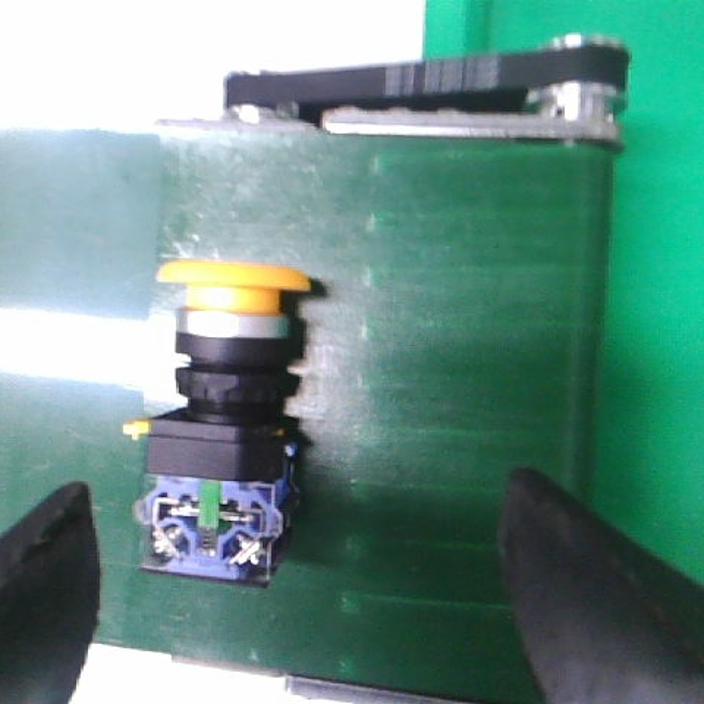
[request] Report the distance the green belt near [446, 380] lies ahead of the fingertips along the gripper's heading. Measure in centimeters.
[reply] about 8.4 cm
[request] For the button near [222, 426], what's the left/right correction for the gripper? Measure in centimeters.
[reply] 2.1 cm to the left
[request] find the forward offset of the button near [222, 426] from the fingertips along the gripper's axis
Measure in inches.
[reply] about 2.4 in
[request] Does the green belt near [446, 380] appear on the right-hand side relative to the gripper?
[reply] yes
